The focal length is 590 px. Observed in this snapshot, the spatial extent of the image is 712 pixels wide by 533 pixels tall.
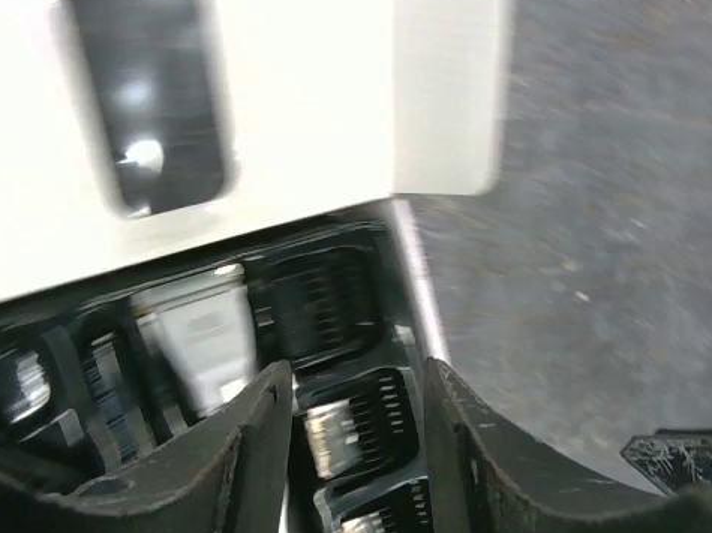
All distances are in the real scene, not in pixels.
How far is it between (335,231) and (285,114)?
60mm

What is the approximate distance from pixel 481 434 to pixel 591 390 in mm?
353

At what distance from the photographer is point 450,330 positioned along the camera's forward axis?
357mm

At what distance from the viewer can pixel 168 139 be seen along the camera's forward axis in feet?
0.692

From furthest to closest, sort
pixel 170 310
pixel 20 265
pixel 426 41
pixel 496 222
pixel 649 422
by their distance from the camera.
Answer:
1. pixel 649 422
2. pixel 496 222
3. pixel 170 310
4. pixel 426 41
5. pixel 20 265

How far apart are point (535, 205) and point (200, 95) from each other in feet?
0.812

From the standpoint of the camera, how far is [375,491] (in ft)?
0.911

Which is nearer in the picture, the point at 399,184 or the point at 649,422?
the point at 399,184

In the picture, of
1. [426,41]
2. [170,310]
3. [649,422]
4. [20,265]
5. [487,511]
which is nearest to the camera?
[487,511]

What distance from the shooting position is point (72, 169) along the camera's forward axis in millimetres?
197

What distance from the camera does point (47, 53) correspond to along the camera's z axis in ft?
0.596

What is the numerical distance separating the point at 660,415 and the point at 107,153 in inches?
16.83

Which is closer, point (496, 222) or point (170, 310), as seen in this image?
point (170, 310)

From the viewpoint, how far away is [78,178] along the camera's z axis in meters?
0.199

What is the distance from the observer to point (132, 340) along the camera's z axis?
0.235 meters

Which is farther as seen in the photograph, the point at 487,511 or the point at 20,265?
the point at 20,265

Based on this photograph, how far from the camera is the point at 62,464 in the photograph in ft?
0.723

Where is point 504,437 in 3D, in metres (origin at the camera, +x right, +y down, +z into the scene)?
(0.024, 0.027, 0.092)

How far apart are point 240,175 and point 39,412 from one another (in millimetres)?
117

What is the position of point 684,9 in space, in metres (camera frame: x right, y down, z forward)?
(0.249, -0.195, 0.451)

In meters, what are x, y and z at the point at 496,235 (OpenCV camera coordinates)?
(0.089, -0.019, 0.373)

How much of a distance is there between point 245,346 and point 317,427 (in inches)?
1.98

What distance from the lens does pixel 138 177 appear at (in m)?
0.210
